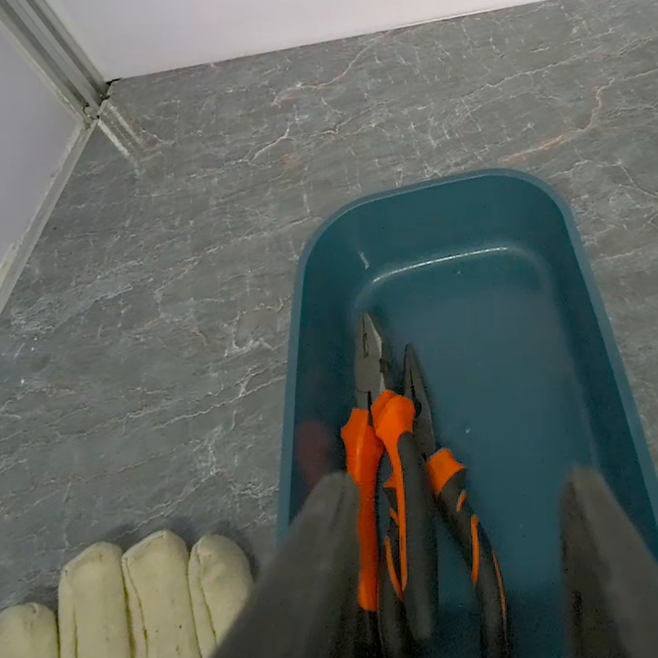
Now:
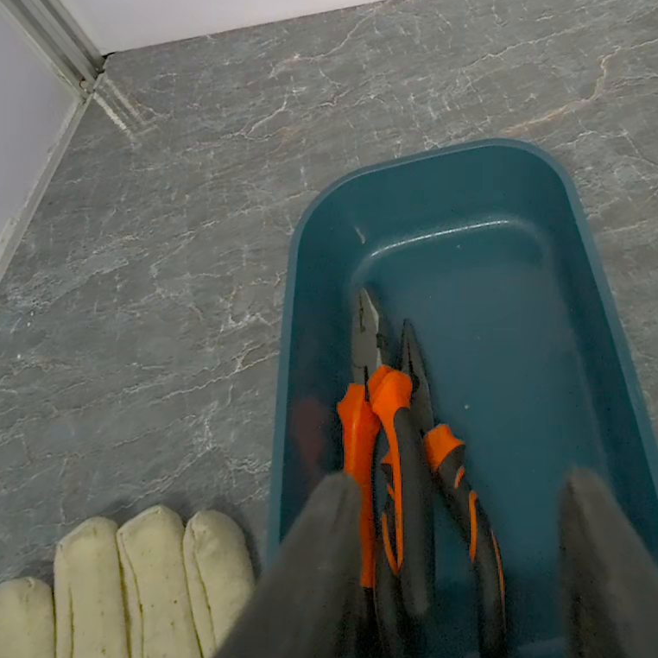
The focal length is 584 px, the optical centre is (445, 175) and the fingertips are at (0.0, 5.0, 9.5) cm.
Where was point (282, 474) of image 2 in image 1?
[287, 500]
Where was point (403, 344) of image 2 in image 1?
[405, 369]
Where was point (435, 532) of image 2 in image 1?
[438, 555]
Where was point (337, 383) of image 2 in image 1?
[341, 408]
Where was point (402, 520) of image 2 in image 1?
[406, 544]
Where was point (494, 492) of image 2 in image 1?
[495, 516]
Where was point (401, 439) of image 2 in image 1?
[404, 463]
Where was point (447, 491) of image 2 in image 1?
[449, 515]
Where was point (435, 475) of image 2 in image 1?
[438, 499]
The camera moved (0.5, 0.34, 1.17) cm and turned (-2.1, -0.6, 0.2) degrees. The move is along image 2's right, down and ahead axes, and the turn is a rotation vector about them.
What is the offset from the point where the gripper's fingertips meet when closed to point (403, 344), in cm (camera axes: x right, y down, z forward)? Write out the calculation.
Match in image 1: (405, 369)
Lens distortion: small
Corrected for the turn = (405, 369) rotated by (2.1, 0.6, -0.2) degrees = (412, 346)
Shift in x = 412 − 403 = 9 px, too small to triangulate
Depth ≈ 34.4 cm
Right of the camera ≈ -2.5 cm
Down from the camera ≈ 9.3 cm
Offset = (right, down, depth) − fingertips = (-2.5, 9.3, 34.4) − (0.0, 5.0, 9.5) = (-2.5, 4.3, 24.9) cm
If I closed now, would that point be between the fingertips? no
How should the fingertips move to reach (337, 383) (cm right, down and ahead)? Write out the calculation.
Match in image 1: (341, 408)
Lens distortion: small, but non-square pixels can throw off triangulation
Depth ≈ 33.4 cm
Right of the camera ≈ -6.2 cm
Down from the camera ≈ 11.2 cm
Offset = (right, down, depth) − fingertips = (-6.2, 11.2, 33.4) − (0.0, 5.0, 9.5) = (-6.2, 6.2, 23.9) cm
If I closed now, would that point be between the fingertips? no
